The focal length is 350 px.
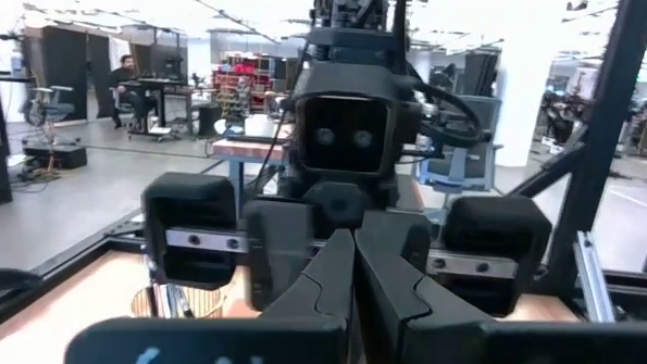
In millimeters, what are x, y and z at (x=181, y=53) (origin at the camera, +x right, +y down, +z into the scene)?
(-1843, -1658, 4564)

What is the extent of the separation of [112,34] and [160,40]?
21.49 inches

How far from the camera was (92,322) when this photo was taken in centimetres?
41.9

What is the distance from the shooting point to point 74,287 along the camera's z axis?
1.582 ft

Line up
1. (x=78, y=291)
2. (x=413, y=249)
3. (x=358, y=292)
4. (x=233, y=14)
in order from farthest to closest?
1. (x=233, y=14)
2. (x=78, y=291)
3. (x=413, y=249)
4. (x=358, y=292)

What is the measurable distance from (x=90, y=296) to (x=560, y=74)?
5.105m

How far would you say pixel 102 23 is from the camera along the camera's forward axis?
434.2 centimetres

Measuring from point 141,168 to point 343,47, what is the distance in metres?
4.343

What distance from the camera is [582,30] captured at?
4.072 meters

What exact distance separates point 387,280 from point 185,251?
0.141 metres

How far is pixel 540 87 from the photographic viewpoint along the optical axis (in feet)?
13.358

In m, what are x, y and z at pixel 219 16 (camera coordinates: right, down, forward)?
(-1.306, -2.065, 4.415)

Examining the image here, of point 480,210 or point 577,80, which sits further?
point 577,80

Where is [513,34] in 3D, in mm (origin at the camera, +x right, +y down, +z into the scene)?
(2170, -1687, 3999)

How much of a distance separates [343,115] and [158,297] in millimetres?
253

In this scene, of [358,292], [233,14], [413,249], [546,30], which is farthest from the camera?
[233,14]

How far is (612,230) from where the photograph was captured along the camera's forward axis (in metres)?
2.978

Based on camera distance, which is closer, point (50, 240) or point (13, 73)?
point (50, 240)

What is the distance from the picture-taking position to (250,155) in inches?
62.17

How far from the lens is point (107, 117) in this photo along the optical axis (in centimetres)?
487.2

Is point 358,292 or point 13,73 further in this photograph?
point 13,73

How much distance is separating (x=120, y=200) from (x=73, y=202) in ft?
1.132

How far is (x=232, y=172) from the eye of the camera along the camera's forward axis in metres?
1.632
